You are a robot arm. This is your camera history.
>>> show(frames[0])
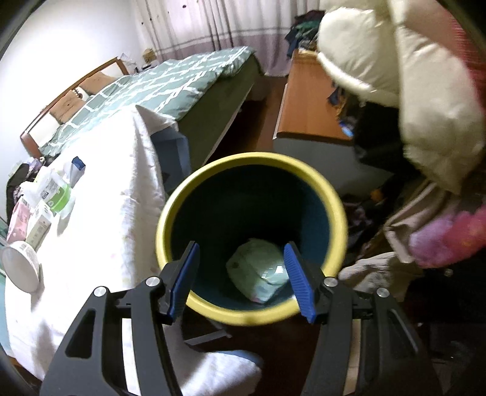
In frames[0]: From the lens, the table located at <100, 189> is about 22.6 cm away.
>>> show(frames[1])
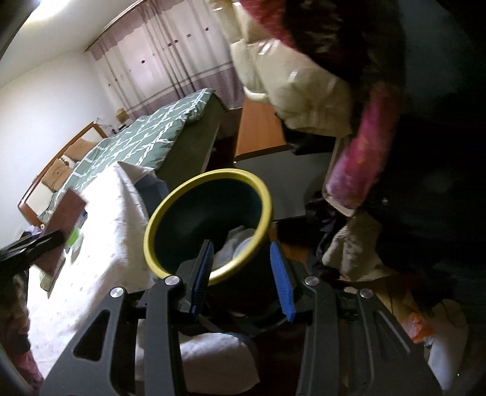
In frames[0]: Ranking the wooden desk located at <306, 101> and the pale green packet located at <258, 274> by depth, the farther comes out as the wooden desk.
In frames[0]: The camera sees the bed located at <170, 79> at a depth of 113.0 cm.
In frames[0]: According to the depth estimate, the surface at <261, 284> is 36.8 cm from the camera.
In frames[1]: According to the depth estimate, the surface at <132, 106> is 265.1 cm from the camera.
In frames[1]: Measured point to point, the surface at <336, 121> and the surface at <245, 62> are 18.4 cm apart.
